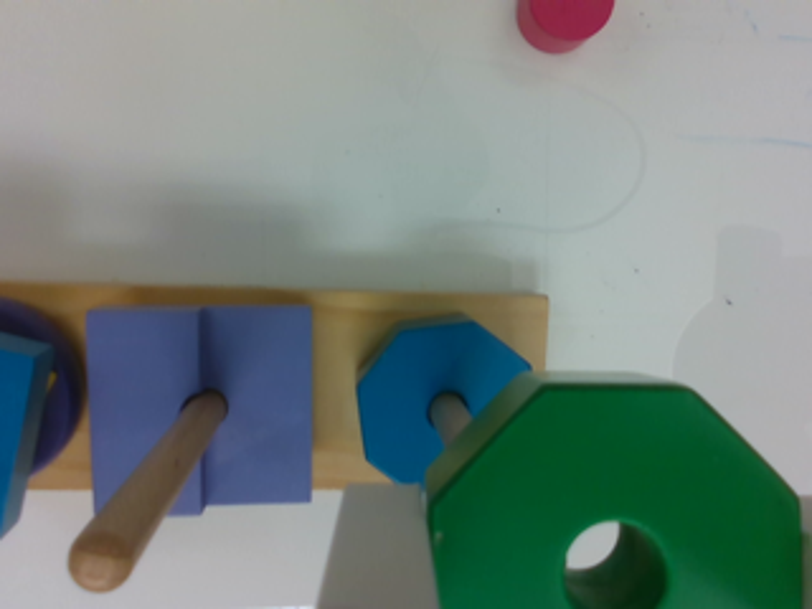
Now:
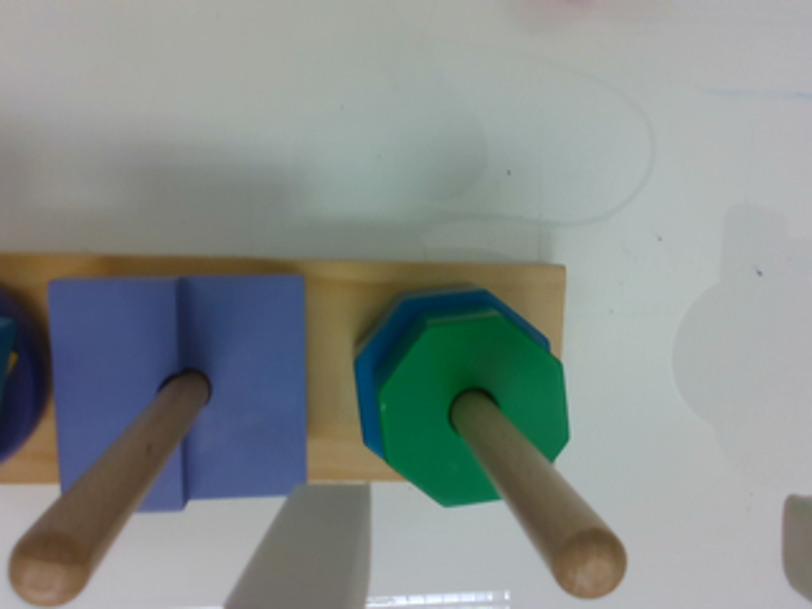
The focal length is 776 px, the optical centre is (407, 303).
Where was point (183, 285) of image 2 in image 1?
[205, 315]
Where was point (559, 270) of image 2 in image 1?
[542, 299]
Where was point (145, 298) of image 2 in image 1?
[171, 327]
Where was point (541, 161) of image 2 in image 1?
[527, 200]
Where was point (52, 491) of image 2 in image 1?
[85, 496]
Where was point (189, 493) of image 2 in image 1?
[206, 499]
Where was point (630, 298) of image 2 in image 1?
[609, 325]
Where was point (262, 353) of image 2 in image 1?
[273, 376]
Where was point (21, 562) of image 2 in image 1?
[79, 555]
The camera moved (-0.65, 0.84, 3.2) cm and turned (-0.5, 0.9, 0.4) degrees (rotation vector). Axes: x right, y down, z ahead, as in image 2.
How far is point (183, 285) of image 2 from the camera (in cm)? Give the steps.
Same point in image 1: (205, 315)
Lens distortion: small
Corrected for the turn = (205, 315) rotated by (0.5, -0.9, -0.4) degrees = (192, 310)
Parallax in y = 310 - 285 = 25 px
Pixels from centre = 310 - 303 = 7 px
Depth = (focal length * move down - pixels from centre * move ahead) / parallax = (776 * 0.84 - 7 * 3.2) / 25 = (651.84 - 22.4) / 25 = 629.44 / 25 = 25.2 cm
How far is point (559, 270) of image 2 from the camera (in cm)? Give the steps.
Same point in image 1: (542, 299)
Lens distortion: small
Corrected for the turn = (542, 299) rotated by (0.5, -0.9, -0.4) degrees = (529, 291)
Parallax in x = 529 - 559 = -30 px
Pixels from centre = 529 - 407 = 122 px
Depth = (focal length * move right - pixels from centre * move ahead) / parallax = (776 * (-0.65) - 122 * 3.2) / (-30) = (-504.4 - 390.4) / (-30) = -894.8 / (-30) = 29.8 cm
